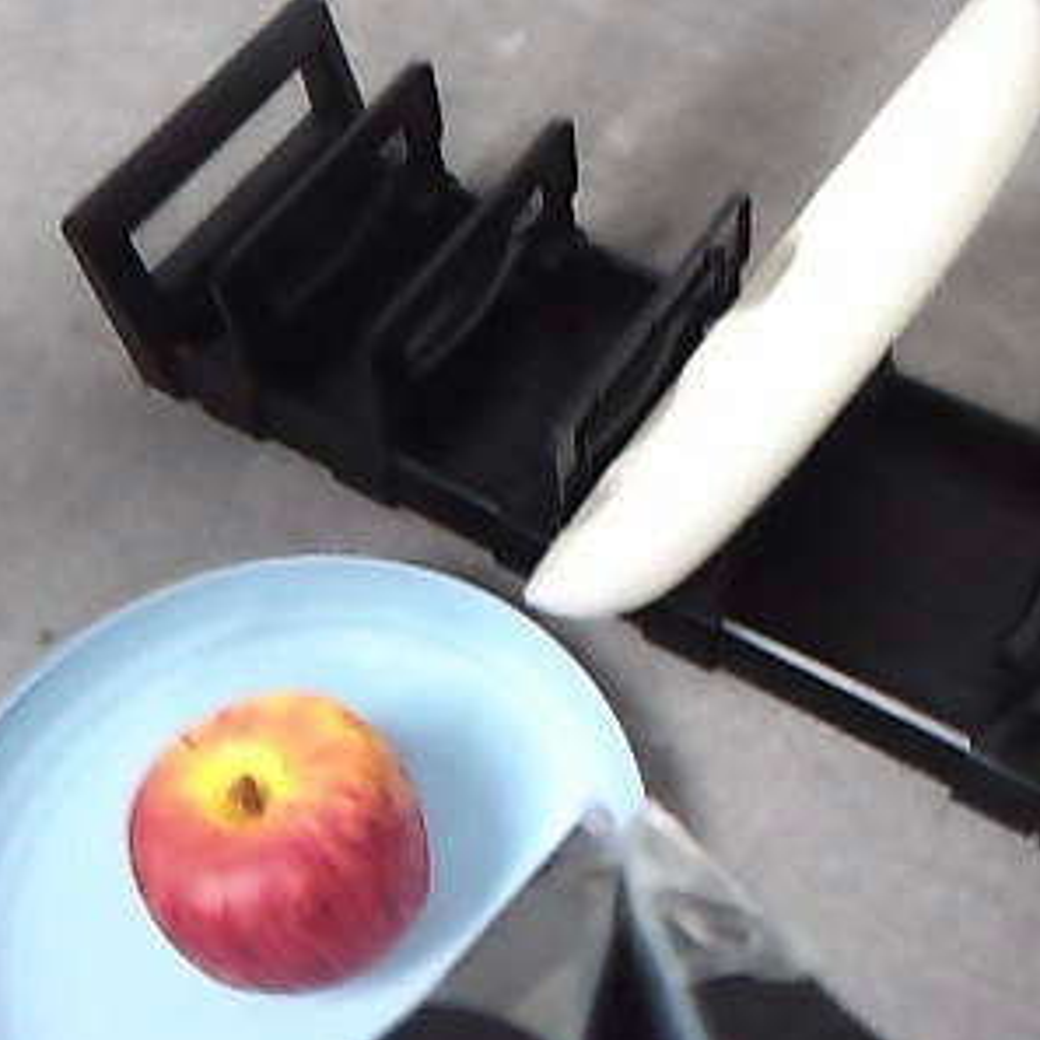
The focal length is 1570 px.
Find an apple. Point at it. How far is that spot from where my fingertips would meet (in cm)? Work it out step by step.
Where the fingertips would meet: at (621, 856), depth ≈ 13.4 cm
Apple: at (281, 856), depth ≈ 36.6 cm
Forward = object depth − fingertip depth = 36.6 − 13.4 = 23.2 cm
Right of the fingertips ≈ -7.9 cm
Down from the fingertips ≈ 4.5 cm
Distance = √(forward² + right² + down²) = √(23.2² + (-7.9)² + 4.5²) = 24.9 cm
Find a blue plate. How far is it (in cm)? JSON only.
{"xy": [54, 1031], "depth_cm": 40.9}
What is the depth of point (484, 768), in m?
0.44
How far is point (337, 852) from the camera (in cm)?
37.0
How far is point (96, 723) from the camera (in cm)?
45.0
